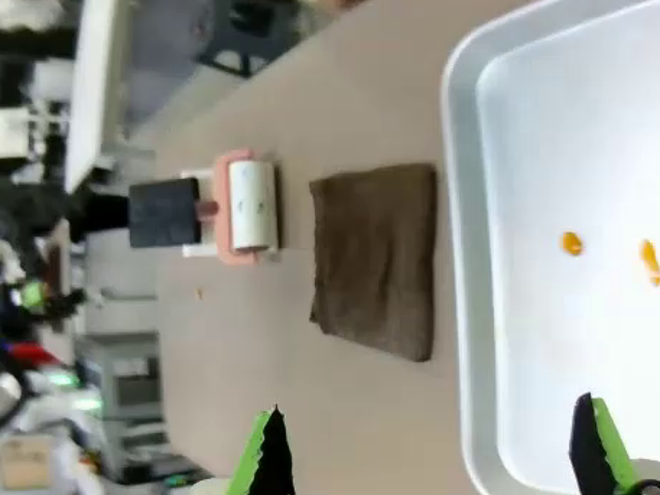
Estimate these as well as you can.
The spot at (x=620, y=383) is how far from the camera? Roughly is fine. -> roughly 12 inches
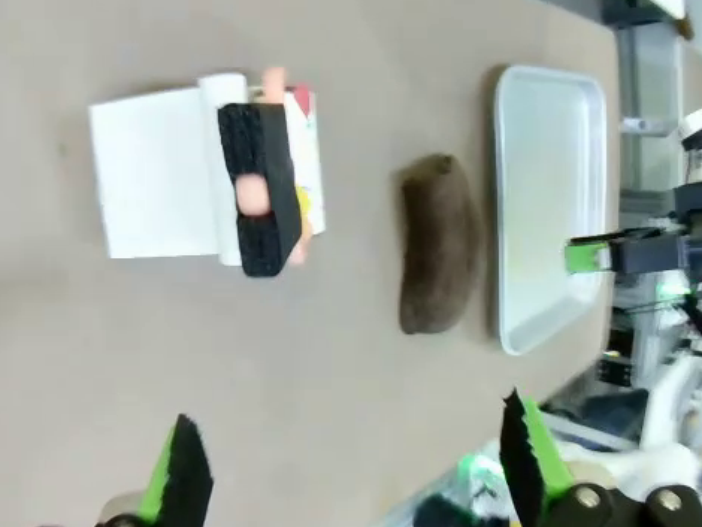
The spot at (x=662, y=123) is how far from the camera? Roughly is fine. -> roughly 68 inches
